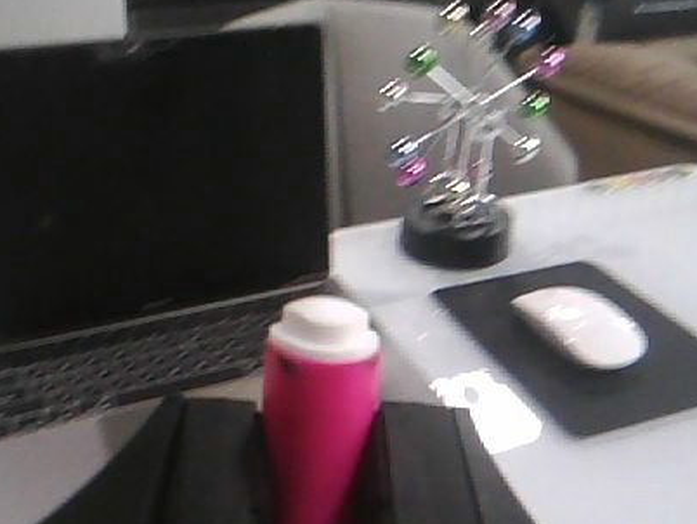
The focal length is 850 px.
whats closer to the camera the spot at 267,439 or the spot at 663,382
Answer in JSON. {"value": "spot at 267,439"}
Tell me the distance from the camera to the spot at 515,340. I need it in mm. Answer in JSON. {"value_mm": 657}
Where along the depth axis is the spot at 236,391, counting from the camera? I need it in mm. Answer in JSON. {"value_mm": 581}
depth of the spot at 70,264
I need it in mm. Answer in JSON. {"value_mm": 620}
